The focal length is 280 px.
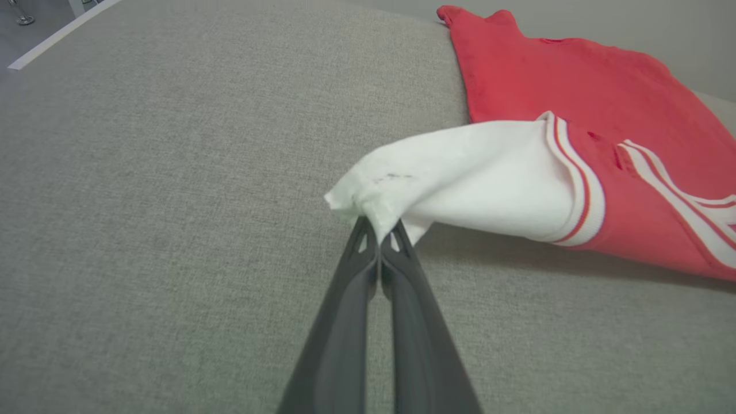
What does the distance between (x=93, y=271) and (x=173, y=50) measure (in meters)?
0.193

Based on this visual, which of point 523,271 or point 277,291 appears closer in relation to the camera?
point 277,291

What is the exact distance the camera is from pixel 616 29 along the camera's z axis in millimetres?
499

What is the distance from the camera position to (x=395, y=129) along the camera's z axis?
20.8 cm

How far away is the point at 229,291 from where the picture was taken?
0.450ft

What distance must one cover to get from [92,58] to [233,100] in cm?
13.8

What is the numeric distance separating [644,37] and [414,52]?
544 mm

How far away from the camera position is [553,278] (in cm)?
16.3

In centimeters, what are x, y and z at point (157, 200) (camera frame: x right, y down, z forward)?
(-11.9, 0.2, 15.6)

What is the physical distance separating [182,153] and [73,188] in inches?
2.41

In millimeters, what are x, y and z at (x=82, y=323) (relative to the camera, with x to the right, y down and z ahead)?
(-132, 59, 122)

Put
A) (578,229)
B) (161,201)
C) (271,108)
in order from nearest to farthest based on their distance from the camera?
1. (578,229)
2. (161,201)
3. (271,108)

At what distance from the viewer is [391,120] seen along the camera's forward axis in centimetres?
21.2

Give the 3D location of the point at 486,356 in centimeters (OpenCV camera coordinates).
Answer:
(6.0, 8.1, 13.9)

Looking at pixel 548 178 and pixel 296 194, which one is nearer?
pixel 548 178

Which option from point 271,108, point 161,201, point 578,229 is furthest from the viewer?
point 271,108

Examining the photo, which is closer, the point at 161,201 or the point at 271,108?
the point at 161,201

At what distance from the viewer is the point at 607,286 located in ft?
0.539

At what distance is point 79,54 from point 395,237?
1.039 ft

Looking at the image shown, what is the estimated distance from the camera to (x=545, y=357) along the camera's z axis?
14.2 cm

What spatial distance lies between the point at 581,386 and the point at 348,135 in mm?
197

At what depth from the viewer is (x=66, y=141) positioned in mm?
171

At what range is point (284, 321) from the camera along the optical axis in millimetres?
134
